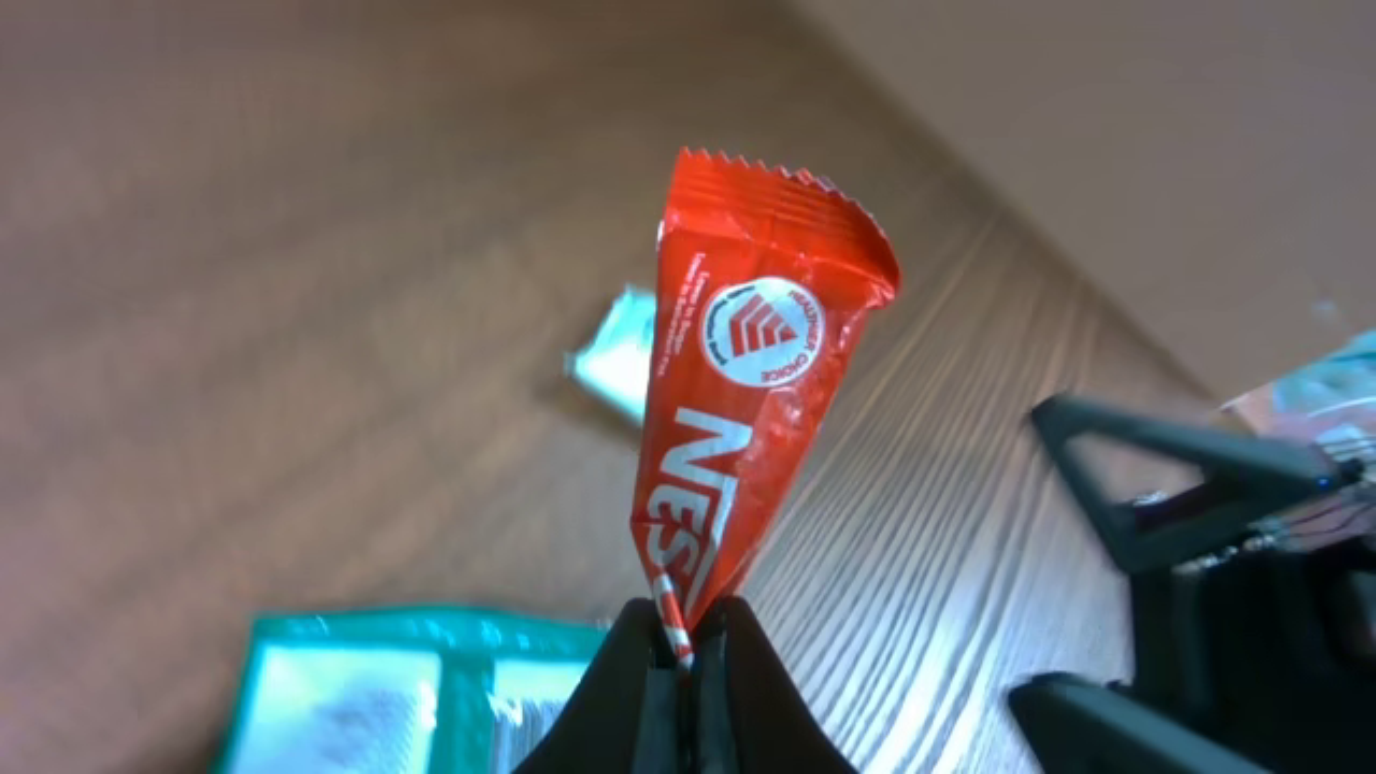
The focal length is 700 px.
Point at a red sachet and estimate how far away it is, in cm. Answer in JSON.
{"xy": [777, 256], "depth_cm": 8.5}
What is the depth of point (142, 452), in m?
0.264
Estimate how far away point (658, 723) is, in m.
0.071
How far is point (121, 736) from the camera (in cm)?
22.3
